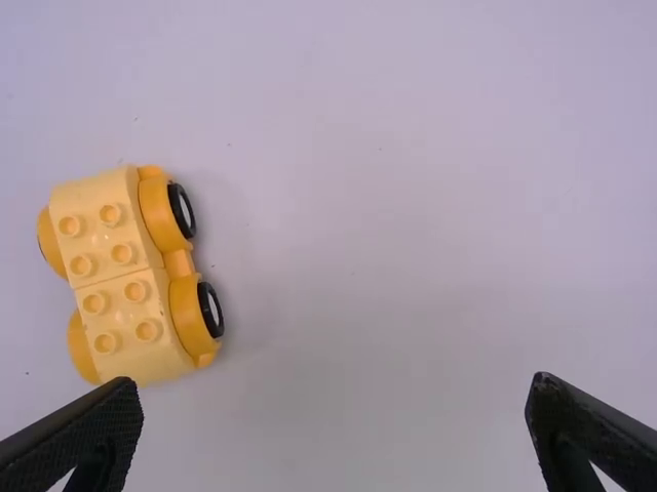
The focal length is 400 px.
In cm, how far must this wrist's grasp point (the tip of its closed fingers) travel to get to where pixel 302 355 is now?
10.8

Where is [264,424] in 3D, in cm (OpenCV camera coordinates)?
(-3.2, 8.5, 19.7)

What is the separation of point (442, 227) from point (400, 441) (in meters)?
0.11

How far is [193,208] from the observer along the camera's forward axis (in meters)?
0.20

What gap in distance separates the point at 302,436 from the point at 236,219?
0.11 m

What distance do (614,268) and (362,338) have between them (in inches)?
5.61

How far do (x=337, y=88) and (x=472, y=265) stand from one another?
11.6cm

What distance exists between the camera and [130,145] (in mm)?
200

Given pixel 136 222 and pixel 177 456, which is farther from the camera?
pixel 177 456

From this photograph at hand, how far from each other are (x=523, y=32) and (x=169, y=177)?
0.666 ft

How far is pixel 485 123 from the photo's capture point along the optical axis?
21.4 cm

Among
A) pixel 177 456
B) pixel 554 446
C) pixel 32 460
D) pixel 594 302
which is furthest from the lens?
pixel 594 302

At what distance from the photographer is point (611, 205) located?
0.22 metres

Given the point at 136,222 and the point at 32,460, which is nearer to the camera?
the point at 32,460

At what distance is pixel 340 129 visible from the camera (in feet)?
0.68

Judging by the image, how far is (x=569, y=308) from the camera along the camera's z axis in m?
0.21

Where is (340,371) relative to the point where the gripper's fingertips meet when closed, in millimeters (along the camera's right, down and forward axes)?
(5, 26, 106)

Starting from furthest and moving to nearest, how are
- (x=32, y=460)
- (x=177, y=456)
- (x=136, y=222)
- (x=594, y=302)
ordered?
(x=594, y=302), (x=177, y=456), (x=136, y=222), (x=32, y=460)

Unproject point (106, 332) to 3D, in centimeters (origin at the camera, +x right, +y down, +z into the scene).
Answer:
(-8.6, 3.2, 15.4)

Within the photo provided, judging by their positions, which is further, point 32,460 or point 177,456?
point 177,456

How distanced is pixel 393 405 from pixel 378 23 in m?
0.20

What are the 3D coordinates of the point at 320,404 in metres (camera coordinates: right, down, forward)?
(-0.004, 0.076, 0.199)

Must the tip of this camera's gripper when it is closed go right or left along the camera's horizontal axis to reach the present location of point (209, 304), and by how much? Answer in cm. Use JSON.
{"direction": "left", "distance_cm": 5.3}

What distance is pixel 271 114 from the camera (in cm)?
20.6

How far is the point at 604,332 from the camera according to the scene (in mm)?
213

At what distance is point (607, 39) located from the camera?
223 mm

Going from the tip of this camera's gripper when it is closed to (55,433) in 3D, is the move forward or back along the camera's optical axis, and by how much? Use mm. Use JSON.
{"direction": "back", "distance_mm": 27}
